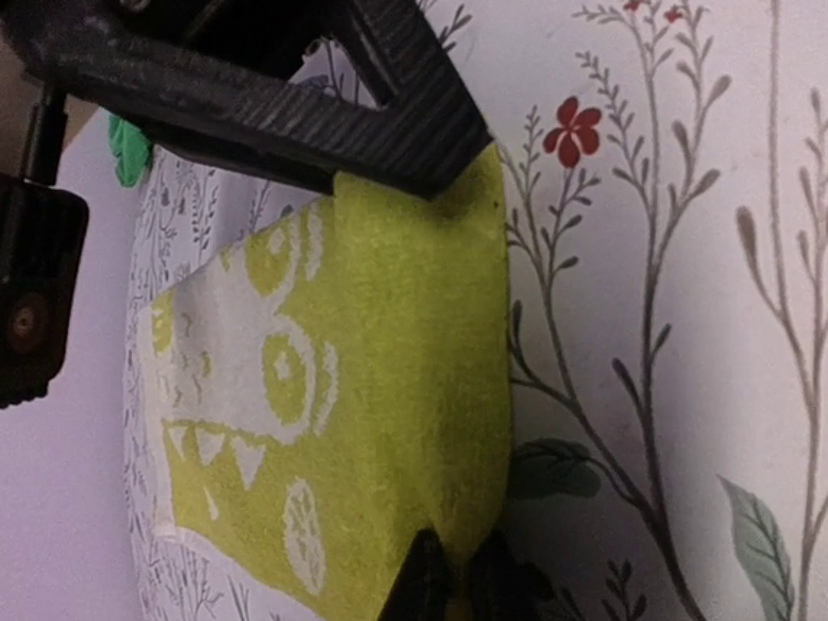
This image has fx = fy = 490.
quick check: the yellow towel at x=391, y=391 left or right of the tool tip Left.
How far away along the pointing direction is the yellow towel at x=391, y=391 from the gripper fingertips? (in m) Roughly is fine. 0.01 m.
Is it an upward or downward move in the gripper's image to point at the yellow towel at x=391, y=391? Up.
